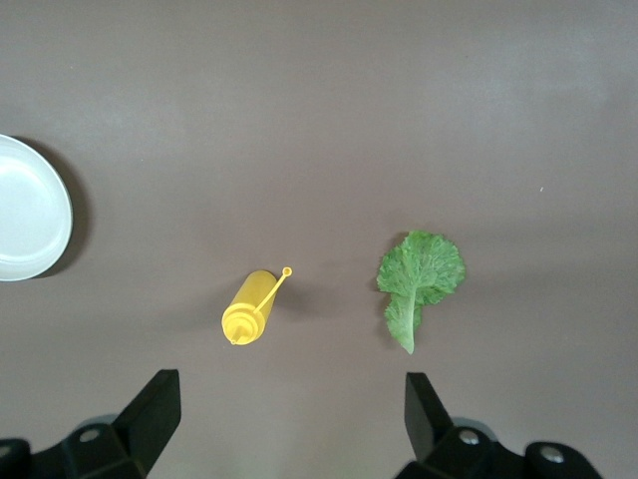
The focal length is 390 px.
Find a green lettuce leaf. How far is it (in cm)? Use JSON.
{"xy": [422, 269], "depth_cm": 53.8}
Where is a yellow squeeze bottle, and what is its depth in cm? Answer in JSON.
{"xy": [244, 318], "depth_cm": 41.4}
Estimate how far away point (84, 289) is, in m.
0.561
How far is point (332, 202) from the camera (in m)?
0.539
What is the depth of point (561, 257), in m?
0.559
